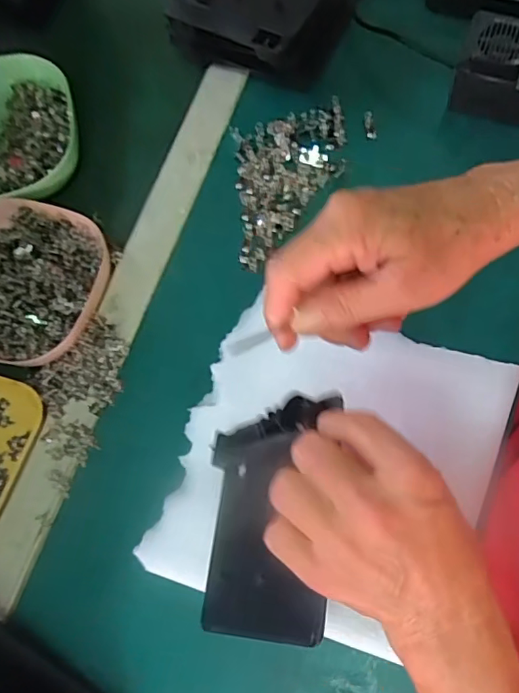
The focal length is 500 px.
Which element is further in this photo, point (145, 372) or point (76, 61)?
point (76, 61)

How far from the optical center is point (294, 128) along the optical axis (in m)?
0.486

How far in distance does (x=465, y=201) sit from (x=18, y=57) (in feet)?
1.480

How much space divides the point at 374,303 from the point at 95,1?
1.804 feet

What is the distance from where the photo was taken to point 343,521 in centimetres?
19.7

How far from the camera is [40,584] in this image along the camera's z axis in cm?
35.5

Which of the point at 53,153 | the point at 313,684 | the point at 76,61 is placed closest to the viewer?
the point at 313,684

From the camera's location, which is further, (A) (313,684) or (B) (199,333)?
(B) (199,333)

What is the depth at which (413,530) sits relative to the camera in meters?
0.189

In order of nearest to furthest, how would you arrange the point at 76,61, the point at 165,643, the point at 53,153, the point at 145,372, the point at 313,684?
1. the point at 313,684
2. the point at 165,643
3. the point at 145,372
4. the point at 53,153
5. the point at 76,61

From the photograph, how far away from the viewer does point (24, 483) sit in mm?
395

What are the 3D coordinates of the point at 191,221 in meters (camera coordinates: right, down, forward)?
(-0.050, -0.096, 0.477)

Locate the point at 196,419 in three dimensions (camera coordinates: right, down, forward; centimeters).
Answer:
(-4.4, 5.8, 38.2)

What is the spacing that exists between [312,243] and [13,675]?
12.78 inches

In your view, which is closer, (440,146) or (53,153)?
(440,146)

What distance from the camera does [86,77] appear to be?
613mm

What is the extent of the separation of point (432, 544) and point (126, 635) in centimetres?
24.3

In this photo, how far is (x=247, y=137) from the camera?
1.604 ft

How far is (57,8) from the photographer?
24.66 inches

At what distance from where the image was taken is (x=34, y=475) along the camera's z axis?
39.5 centimetres

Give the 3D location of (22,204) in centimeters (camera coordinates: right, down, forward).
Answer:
(-18.5, -10.4, 49.0)

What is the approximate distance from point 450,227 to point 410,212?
0.020m

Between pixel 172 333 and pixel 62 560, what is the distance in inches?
7.34
